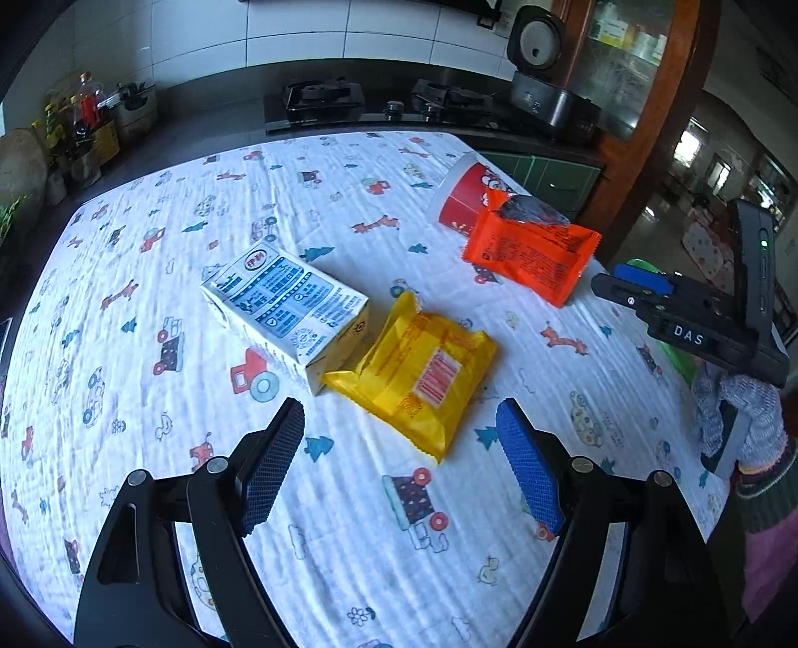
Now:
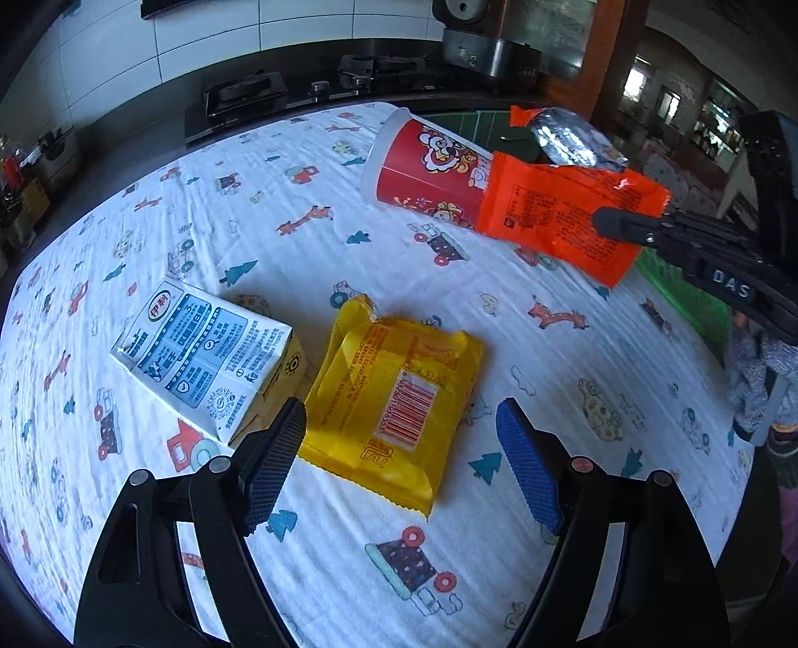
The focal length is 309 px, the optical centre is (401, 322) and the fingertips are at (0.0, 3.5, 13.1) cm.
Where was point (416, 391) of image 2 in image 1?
[445, 364]
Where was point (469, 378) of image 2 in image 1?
[482, 366]
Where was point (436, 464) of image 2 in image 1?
[451, 424]
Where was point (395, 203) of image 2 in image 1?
[452, 227]
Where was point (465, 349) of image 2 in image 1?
[481, 343]
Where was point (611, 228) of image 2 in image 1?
[604, 290]
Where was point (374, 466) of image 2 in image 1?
[406, 415]
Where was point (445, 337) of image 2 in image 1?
[469, 333]
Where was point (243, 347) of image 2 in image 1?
[327, 304]
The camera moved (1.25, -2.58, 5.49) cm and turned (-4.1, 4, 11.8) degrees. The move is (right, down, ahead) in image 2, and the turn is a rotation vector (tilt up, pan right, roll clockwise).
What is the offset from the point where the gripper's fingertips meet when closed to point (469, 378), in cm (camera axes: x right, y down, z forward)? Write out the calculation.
In image 1: (482, 366)
Lens distortion: small
With the camera's turn undone = (482, 366) rotated by (4.1, -4, -11.8) degrees = (464, 328)
Shift in y = 328 - 378 = -50 px
Pixels from centre = 328 - 322 = 6 px
Depth = (focal length * move down - pixels from centre * move ahead) / shift = (309 * (-2.58) - 6 * 5.49) / (-50) = (-797.22 - 32.94) / (-50) = -830.16 / (-50) = 16.6 cm
Right of the camera = (x - centre x) * depth / focal length = (469 - 401) * 16.6 / 309 = 3.7 cm
Down from the camera = (y - centre y) * depth / focal length = (378 - 322) * 16.6 / 309 = 3.0 cm
Offset = (right, down, depth) - fingertips = (3.7, 3.0, 16.6) - (0.0, 3.5, 13.1) = (3.7, -0.5, 3.5) cm
Would the fingertips close on that exact spot? no
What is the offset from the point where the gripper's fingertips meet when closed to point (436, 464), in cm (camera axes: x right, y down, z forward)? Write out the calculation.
In image 1: (451, 424)
Lens distortion: too large to triangulate
Depth by eye: about 13.0 cm
Right of the camera: about 1.6 cm
Down from the camera: about 6.5 cm
Offset = (right, down, depth) - fingertips = (1.6, 6.5, 13.0) - (0.0, 3.5, 13.1) = (1.6, 3.0, -0.1) cm
Would the fingertips close on that exact spot? no
